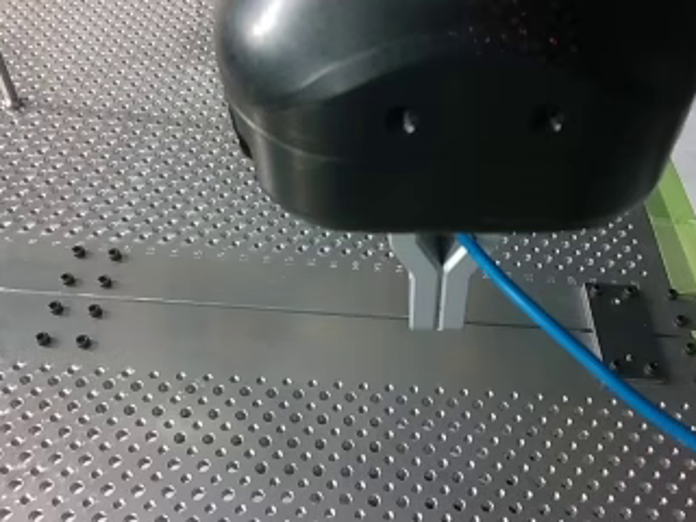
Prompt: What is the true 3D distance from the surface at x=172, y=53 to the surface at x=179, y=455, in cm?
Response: That's roughly 50.1 centimeters.

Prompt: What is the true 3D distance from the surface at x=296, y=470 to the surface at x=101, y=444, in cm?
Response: That's roughly 13.8 centimeters.

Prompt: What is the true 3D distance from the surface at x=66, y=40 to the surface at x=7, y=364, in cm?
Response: That's roughly 44.0 centimeters.

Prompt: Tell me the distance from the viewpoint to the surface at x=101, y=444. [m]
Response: Roughly 0.474 meters.

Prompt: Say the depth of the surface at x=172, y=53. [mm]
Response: Roughly 790 millimeters from the viewpoint.

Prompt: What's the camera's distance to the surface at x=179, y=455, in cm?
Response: About 47.0 centimeters.

